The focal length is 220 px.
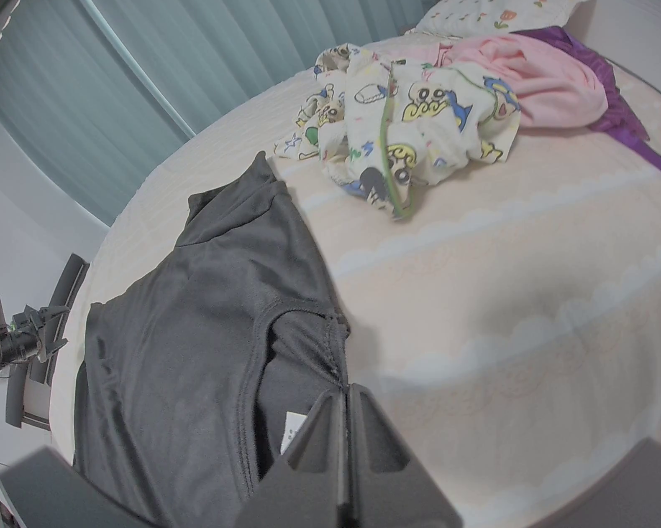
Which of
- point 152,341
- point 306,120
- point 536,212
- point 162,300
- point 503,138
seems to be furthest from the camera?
point 306,120

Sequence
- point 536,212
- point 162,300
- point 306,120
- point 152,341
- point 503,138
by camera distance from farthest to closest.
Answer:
point 306,120 → point 162,300 → point 152,341 → point 503,138 → point 536,212

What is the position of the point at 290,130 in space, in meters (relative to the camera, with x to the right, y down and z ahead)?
(-0.069, -0.223, 0.331)

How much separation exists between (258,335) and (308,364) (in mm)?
39

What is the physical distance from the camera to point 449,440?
0.073 m

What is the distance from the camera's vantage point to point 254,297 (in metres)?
0.141

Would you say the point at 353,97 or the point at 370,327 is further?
the point at 353,97

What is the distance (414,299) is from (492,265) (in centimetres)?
5.1

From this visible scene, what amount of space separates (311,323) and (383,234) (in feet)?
0.253

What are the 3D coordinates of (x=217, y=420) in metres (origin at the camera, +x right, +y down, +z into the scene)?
(-0.072, 0.096, 0.107)

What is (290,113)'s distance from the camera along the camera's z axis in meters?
0.396

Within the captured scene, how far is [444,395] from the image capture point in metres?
0.085

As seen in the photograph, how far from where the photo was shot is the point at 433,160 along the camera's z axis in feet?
0.420

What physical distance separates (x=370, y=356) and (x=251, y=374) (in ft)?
0.228

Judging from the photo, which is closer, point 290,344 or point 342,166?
point 290,344

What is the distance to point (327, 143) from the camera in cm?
18.0

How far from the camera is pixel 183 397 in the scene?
12.5 cm

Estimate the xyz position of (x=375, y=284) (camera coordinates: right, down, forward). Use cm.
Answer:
(2.8, 1.2, 13.0)

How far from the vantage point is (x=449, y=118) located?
0.117m

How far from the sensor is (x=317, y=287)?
13.1cm

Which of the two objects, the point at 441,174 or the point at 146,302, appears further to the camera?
the point at 146,302

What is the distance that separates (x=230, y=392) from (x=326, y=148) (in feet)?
0.664
